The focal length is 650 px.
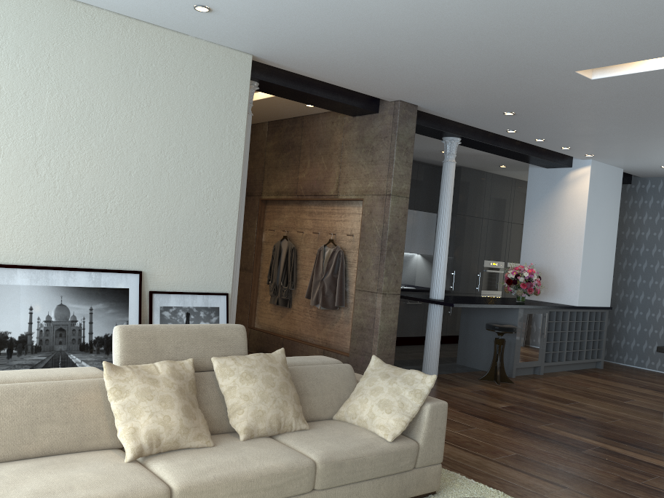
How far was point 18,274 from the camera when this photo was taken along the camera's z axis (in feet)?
14.1

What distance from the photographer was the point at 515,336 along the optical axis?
8259mm

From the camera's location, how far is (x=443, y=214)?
781 centimetres

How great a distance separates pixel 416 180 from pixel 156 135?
642 cm

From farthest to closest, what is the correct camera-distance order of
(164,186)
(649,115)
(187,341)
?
1. (649,115)
2. (164,186)
3. (187,341)

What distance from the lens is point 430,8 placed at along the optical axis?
13.4 ft

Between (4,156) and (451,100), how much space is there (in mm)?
4085

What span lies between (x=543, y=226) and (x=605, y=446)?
15.4 feet

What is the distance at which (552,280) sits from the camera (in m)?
9.41

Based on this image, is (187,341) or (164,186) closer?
(187,341)

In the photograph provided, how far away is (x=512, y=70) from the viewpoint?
17.2 ft

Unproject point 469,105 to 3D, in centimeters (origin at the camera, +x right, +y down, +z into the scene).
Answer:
(139, -145, 656)

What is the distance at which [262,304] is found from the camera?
837 cm

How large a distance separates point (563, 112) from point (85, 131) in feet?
14.9

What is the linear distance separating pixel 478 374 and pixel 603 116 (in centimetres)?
351

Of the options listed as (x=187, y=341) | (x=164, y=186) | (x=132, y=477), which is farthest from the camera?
(x=164, y=186)

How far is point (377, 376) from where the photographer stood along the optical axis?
4.00 m

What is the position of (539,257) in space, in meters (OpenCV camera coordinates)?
(3.06, 0.12, 9.59)

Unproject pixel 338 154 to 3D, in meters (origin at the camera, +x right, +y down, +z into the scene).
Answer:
(0.07, -1.06, 7.25)

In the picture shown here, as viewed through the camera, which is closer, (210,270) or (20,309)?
(20,309)

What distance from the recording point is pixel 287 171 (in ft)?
26.1

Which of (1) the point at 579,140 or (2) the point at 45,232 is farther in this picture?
(1) the point at 579,140

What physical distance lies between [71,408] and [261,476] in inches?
37.2
